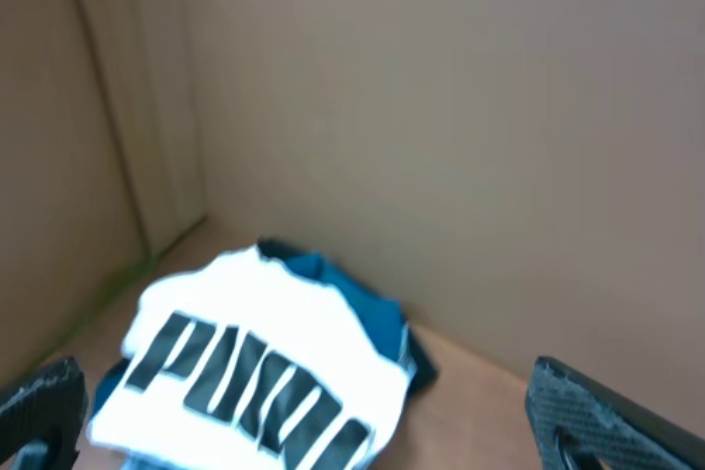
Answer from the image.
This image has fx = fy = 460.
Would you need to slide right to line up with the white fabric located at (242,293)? No.
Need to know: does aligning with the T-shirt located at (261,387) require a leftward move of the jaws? Yes.
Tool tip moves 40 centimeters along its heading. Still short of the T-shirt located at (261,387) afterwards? No.
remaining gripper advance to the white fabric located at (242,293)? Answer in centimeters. 31.1 centimeters.
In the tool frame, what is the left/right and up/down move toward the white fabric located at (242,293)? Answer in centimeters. Left by 6.9 centimeters; down by 20.1 centimeters.
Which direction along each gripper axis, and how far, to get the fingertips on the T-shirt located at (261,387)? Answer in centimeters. Left by 4.2 centimeters; down by 22.7 centimeters; forward by 21.2 centimeters.
